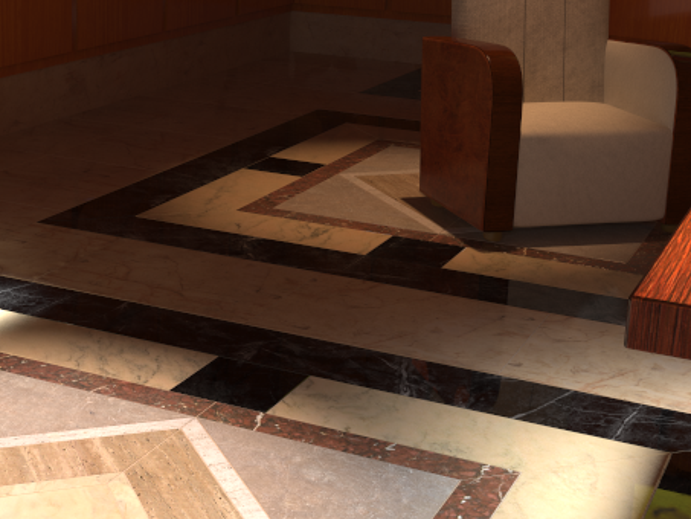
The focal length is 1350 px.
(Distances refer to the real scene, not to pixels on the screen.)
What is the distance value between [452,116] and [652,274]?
7.28 feet

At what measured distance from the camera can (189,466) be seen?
2661 mm

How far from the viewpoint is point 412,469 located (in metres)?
2.72

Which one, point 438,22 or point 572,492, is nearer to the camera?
point 572,492

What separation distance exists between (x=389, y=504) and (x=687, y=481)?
1.99 ft

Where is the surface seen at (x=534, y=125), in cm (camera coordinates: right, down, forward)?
(58, -41, 423)

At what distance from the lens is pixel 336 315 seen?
3.55 metres

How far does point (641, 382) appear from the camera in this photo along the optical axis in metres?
3.23

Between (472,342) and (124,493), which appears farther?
(472,342)

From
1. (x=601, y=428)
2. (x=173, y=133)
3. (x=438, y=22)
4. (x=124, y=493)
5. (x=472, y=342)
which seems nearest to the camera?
(x=124, y=493)

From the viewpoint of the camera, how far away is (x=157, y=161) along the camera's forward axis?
512cm

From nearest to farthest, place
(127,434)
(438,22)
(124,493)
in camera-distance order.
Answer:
(124,493)
(127,434)
(438,22)

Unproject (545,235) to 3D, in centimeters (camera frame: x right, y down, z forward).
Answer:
(63, -8, 439)

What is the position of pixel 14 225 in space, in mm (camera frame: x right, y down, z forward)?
(-1042, -106, 4191)

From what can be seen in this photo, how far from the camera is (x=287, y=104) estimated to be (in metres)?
6.35

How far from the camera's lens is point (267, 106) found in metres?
6.30

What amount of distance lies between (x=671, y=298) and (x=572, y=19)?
2.64 meters

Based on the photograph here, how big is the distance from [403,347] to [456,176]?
1144 mm

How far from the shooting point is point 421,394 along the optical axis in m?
3.08

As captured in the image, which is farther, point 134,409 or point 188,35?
point 188,35

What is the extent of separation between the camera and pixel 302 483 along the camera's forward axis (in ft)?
8.62

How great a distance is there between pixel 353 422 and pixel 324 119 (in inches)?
129

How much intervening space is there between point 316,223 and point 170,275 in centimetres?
74
